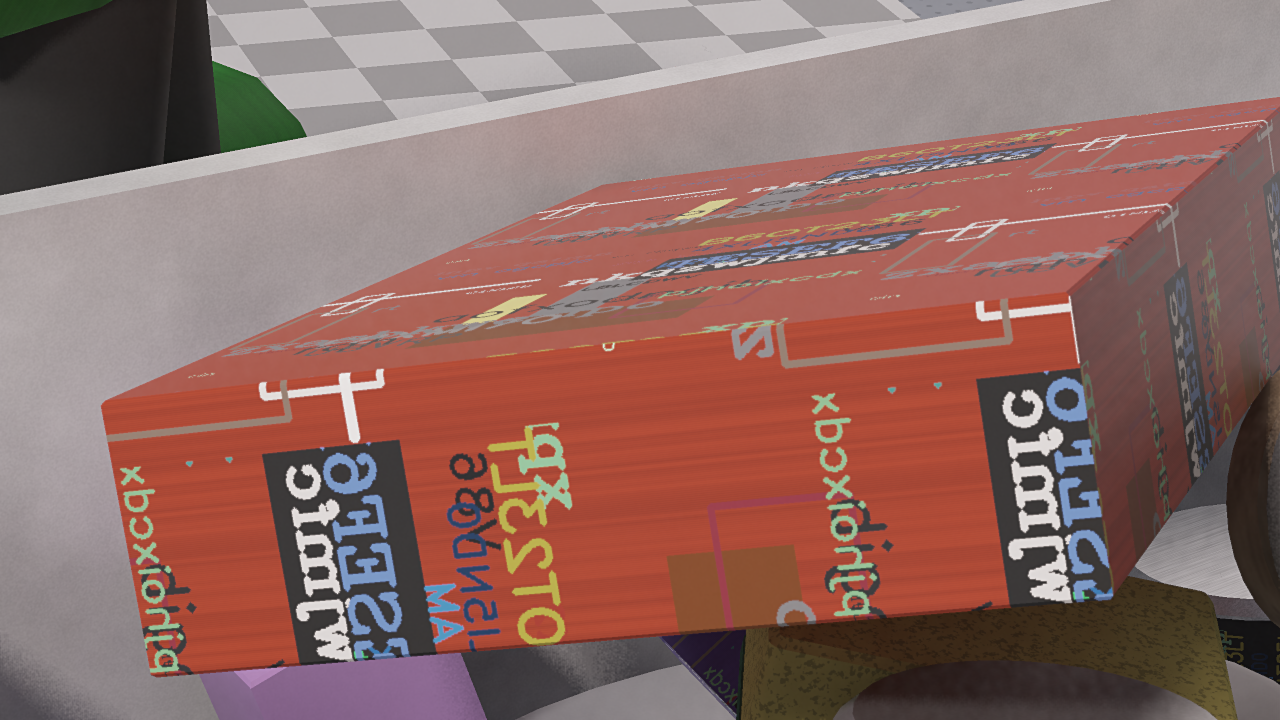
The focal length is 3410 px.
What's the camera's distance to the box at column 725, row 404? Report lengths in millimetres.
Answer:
Roughly 632 millimeters from the viewpoint.
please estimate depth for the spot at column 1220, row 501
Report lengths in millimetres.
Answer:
It's roughly 1158 millimeters from the lens.
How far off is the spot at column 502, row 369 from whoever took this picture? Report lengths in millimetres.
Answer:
645 millimeters or so.
